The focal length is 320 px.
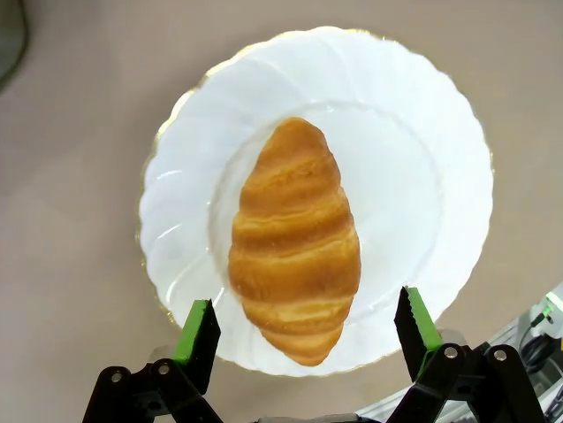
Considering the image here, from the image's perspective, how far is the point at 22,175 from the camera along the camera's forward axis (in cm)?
15.2

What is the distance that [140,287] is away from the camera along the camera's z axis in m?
0.19

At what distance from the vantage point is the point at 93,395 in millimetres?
77

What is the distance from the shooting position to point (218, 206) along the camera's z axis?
0.17 metres

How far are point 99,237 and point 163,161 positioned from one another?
0.07 meters

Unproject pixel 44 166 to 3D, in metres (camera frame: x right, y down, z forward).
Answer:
(-0.142, -0.027, 0.154)

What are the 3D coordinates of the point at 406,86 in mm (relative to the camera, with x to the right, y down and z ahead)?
(69, -70, 160)

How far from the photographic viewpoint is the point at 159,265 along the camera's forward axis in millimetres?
171

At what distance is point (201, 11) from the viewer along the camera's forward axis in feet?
0.47

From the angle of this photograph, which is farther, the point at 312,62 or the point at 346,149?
the point at 346,149

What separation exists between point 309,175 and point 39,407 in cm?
35.0

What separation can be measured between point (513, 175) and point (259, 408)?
28.7 centimetres

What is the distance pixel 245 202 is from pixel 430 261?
0.14m

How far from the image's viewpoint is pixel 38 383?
205 millimetres

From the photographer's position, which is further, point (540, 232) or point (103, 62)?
point (540, 232)

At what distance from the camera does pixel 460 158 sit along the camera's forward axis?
180 mm

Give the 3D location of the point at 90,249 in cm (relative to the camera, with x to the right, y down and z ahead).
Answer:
(-11.9, 2.4, 17.5)

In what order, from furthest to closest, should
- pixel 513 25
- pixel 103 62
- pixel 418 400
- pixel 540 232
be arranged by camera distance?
pixel 540 232
pixel 513 25
pixel 103 62
pixel 418 400

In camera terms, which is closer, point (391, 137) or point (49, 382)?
point (391, 137)

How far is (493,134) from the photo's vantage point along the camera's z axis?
0.19 meters

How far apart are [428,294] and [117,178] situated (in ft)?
0.72

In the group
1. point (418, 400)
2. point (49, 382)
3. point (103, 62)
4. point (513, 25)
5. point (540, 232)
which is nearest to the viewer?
point (418, 400)

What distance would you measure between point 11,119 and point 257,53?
0.15 m
